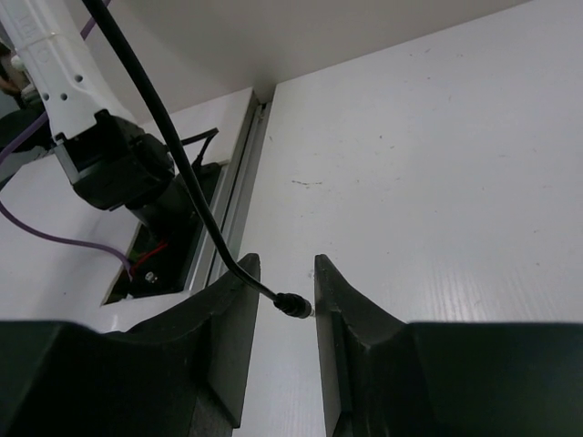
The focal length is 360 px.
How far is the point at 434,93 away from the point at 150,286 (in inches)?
15.78

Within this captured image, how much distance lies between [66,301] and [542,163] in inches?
21.19

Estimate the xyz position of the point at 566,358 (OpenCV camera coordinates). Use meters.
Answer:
(0.024, 0.013, 0.031)

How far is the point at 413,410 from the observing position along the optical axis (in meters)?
0.030

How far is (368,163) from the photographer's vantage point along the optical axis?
0.397 meters

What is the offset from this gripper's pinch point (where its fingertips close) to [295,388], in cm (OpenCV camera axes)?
(0.3, 11.0, 11.7)

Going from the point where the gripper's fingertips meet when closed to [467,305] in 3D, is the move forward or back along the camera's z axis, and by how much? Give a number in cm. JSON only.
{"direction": "forward", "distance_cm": 11.0}

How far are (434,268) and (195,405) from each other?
10.16 inches

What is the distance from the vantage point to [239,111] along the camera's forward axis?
1.885 ft

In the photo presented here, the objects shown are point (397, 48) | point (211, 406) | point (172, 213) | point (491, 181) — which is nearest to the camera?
point (211, 406)

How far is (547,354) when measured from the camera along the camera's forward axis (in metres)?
0.031

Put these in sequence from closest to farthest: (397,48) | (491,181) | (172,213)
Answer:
(491,181) → (172,213) → (397,48)

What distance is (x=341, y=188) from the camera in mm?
386

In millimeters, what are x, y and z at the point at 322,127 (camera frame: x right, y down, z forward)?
(31, -117, 474)

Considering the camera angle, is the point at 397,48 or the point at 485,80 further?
the point at 397,48

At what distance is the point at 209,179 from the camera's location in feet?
1.573

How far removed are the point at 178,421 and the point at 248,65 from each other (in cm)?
60.0

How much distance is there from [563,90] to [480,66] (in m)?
0.105

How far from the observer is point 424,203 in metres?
0.333

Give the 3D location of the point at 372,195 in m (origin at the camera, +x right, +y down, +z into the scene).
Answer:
(0.074, -0.021, 0.365)

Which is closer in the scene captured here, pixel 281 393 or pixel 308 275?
pixel 281 393

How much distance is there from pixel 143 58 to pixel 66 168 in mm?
341

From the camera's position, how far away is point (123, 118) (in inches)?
13.51

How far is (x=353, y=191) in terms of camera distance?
14.84 inches

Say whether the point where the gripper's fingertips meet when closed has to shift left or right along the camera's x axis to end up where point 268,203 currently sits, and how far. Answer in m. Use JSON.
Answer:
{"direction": "left", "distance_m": 0.030}

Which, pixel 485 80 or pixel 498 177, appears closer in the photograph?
pixel 498 177

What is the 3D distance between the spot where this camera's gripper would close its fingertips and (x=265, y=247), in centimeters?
22.6
